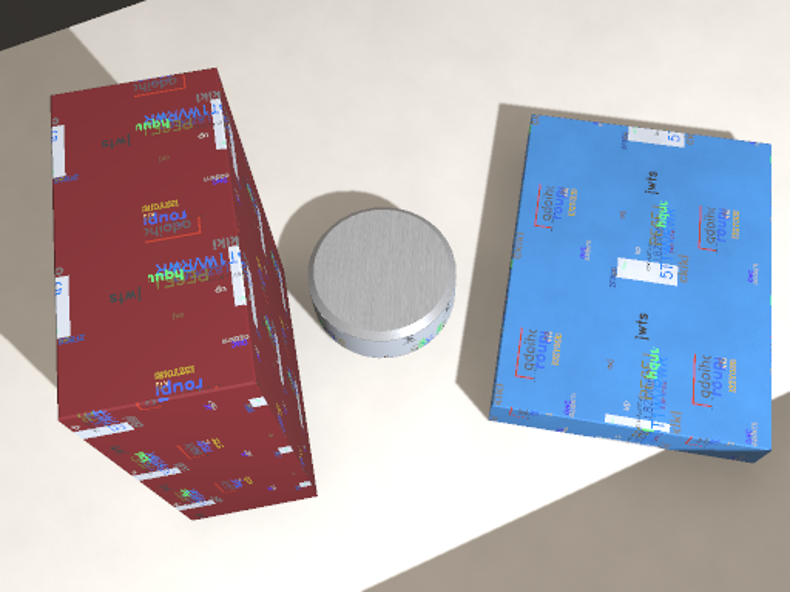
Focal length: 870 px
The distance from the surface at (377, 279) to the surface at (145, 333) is 19.7 cm.
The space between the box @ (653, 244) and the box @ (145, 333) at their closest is 10.1 cm.
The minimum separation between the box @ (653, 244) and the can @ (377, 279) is 3.0 cm.
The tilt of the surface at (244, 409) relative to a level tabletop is 90°.
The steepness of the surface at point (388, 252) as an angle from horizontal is 0°.
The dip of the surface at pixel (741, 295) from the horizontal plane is 0°.
